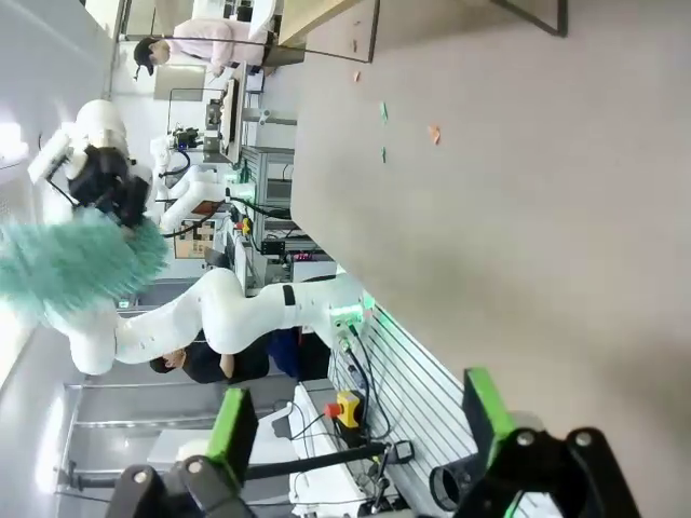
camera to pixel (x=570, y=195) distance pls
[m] 0.315 meters
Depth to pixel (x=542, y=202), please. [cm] 34.6 centimeters
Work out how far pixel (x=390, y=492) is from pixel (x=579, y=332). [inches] 27.6 inches
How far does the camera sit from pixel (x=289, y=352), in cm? 206.7 centimeters
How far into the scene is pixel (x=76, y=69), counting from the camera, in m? 3.462 meters
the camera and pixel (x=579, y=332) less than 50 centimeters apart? Yes
